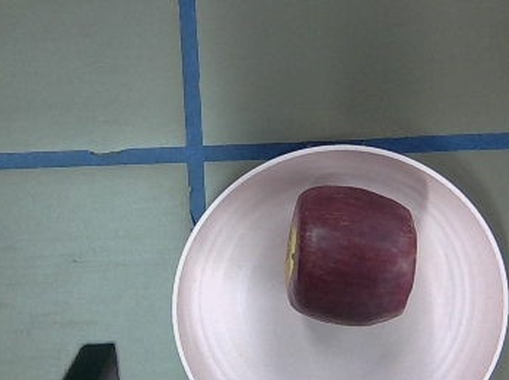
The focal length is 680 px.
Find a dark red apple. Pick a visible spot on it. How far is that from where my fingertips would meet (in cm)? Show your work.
Where the fingertips would meet: at (322, 360), depth ≈ 15.9 cm
Dark red apple: at (353, 235), depth ≈ 34.3 cm
Forward = object depth - fingertip depth = 34.3 - 15.9 = 18.4 cm
Right of the fingertips ≈ 2.9 cm
Down from the fingertips ≈ -1.9 cm
Total distance = sqrt(forward^2 + right^2 + down^2) = sqrt(18.4^2 + 2.9^2 + (-1.9)^2) = 18.7 cm
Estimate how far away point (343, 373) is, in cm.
43.2
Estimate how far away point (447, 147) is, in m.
0.413
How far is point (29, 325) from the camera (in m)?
0.433
